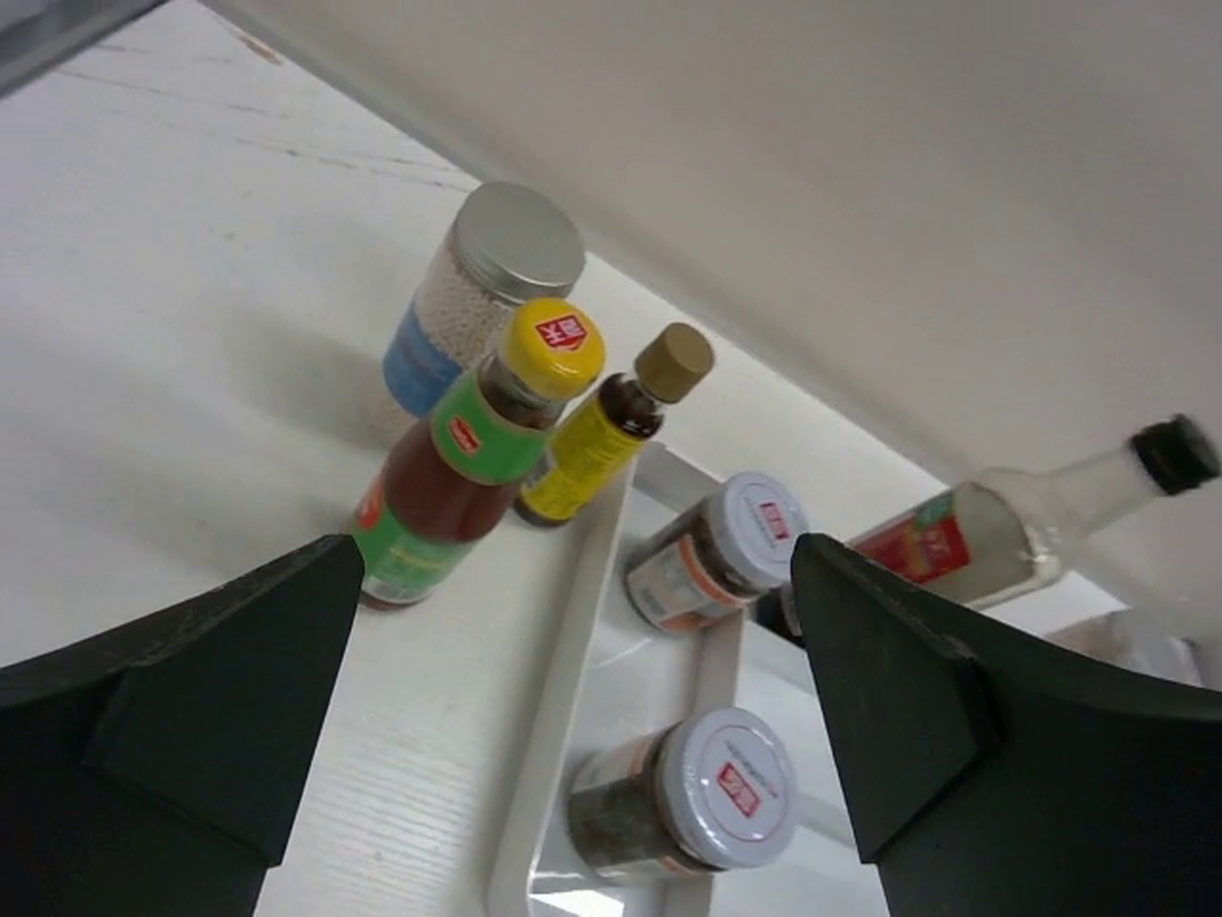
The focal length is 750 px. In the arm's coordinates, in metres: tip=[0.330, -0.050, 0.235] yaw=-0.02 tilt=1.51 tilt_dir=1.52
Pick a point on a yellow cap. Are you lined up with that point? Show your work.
Yellow cap: at (554, 352)
Where the gripper would land, going straight down: (307, 782)
Gap right in the picture ≈ 0.010 m
Gap up in the picture ≈ 0.088 m
Picture right, in the arm's axes = (cos(yaw), sin(yaw)) = (cos(-0.02), sin(-0.02)) = (1.000, -0.020)
Picture up, in the arm's axes = (-sin(yaw), cos(yaw)) = (0.020, 1.000)
Move = gap right × picture right + gap up × picture up = 0.010 × (1.000, -0.020) + 0.088 × (0.020, 1.000) = (0.012, 0.088) m
Goal = tip + move = (0.330, -0.050) + (0.012, 0.088) = (0.342, 0.038) m
Length of the move = √(0.012² + 0.088²) = 0.089 m
Lined up (within 0.02 m)? 0.089 ≥ 0.02, so no
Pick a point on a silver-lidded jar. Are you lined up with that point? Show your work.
Silver-lidded jar: at (510, 249)
Where the gripper would land, going straight down: (307, 782)
Gap right in the picture ≈ 0.006 m
Gap up in the picture ≈ 0.177 m
Picture right, in the arm's axes = (cos(yaw), sin(yaw)) = (cos(-0.02), sin(-0.02)) = (1.000, -0.020)
Picture up, in the arm's axes = (-sin(yaw), cos(yaw)) = (0.020, 1.000)
Move = gap right × picture right + gap up × picture up = 0.006 × (1.000, -0.020) + 0.177 × (0.020, 1.000) = (0.010, 0.177) m
Goal = tip + move = (0.330, -0.050) + (0.010, 0.177) = (0.340, 0.127) m
Length of the move = √(0.010² + 0.177²) = 0.177 m
Lined up (within 0.02 m)? 0.177 ≥ 0.02, so no
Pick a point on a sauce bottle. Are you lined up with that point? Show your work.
Sauce bottle: at (447, 482)
Where the gripper would land, going straight down: (307, 782)
Gap right in the picture ≈ 0.005 m
Gap up in the picture ≈ 0.081 m
Picture right, in the arm's axes = (cos(yaw), sin(yaw)) = (cos(-0.02), sin(-0.02)) = (1.000, -0.020)
Picture up, in the arm's axes = (-sin(yaw), cos(yaw)) = (0.020, 1.000)
Move = gap right × picture right + gap up × picture up = 0.005 × (1.000, -0.020) + 0.081 × (0.020, 1.000) = (0.007, 0.081) m
Goal = tip + move = (0.330, -0.050) + (0.007, 0.081) = (0.337, 0.031) m
Length of the move = √(0.007² + 0.081²) = 0.081 m
Lined up (within 0.02 m)? 0.081 ≥ 0.02, so no
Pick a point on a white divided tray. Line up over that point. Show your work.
White divided tray: at (625, 679)
Where the gripper would land, going straight down: (307, 782)
Gap right in the picture ≈ 0.155 m
Gap up in the picture ≈ 0.072 m
Picture right, in the arm's axes = (cos(yaw), sin(yaw)) = (cos(-0.02), sin(-0.02)) = (1.000, -0.020)
Picture up, in the arm's axes = (-sin(yaw), cos(yaw)) = (0.020, 1.000)
Move = gap right × picture right + gap up × picture up = 0.155 × (1.000, -0.020) + 0.072 × (0.020, 1.000) = (0.156, 0.069) m
Goal = tip + move = (0.330, -0.050) + (0.156, 0.069) = (0.486, 0.019) m
Length of the move = √(0.156² + 0.069²) = 0.171 m
Lined up before moving (within 0.02 m)? 0.171 ≥ 0.02, so no
